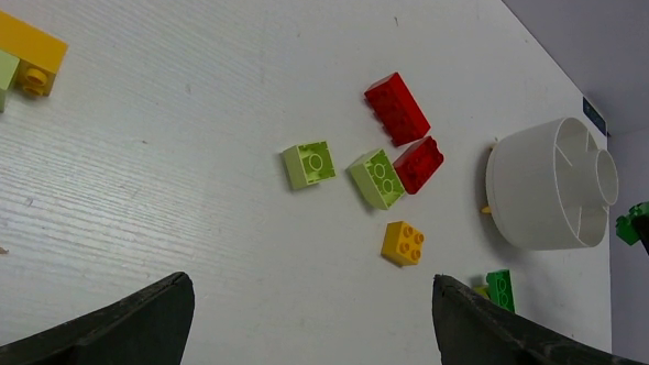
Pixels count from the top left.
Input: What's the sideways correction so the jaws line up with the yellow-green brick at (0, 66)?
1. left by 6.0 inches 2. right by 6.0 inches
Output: 1. left by 6.0 inches
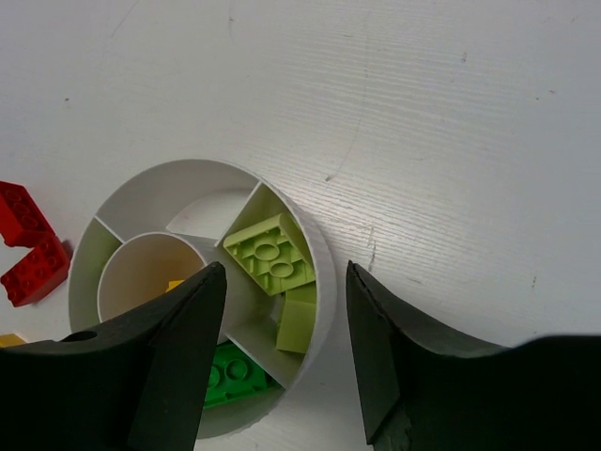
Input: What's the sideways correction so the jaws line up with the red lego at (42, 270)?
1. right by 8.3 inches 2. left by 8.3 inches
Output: 2. left by 8.3 inches
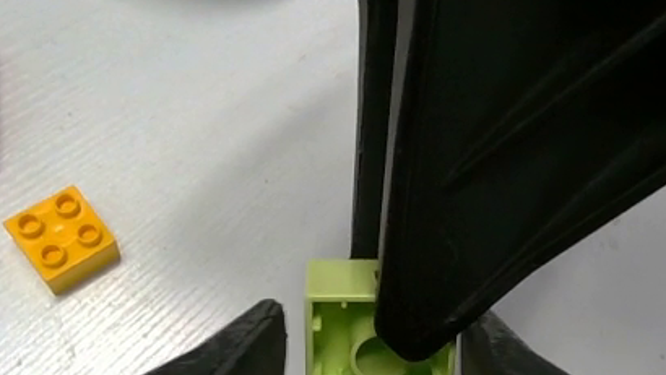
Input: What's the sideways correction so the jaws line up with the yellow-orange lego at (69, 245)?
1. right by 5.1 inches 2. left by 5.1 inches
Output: 2. left by 5.1 inches
